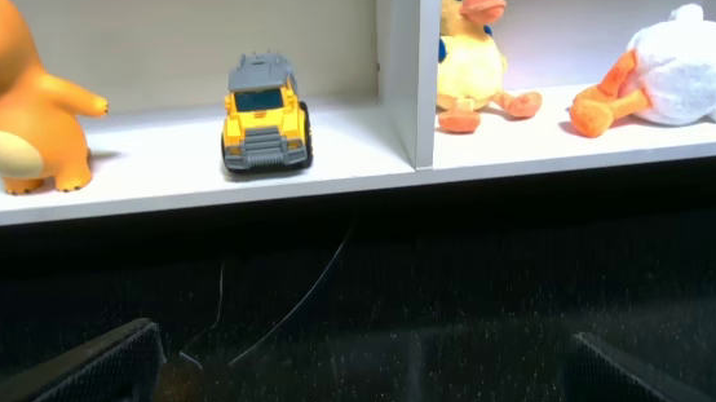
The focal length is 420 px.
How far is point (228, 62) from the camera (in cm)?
44.0
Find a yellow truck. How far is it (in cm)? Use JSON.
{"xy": [264, 114], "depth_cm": 28.1}
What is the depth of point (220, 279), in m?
0.354
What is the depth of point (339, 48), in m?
0.437
